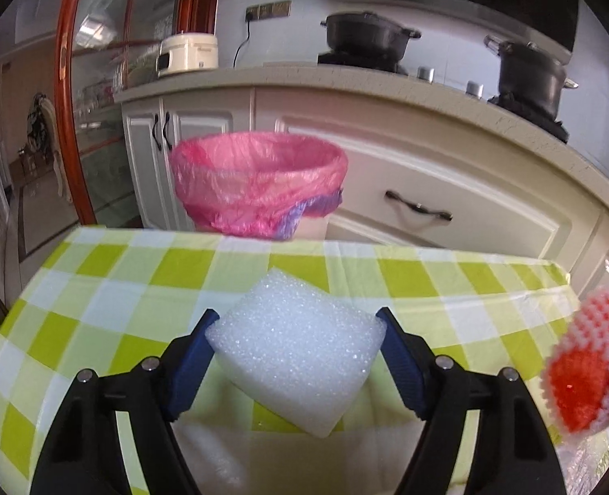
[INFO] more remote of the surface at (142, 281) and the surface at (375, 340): the surface at (142, 281)
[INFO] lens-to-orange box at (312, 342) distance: can't see any orange box
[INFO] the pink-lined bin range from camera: 0.246m
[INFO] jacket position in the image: can't see any jacket
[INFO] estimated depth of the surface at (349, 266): 0.251m
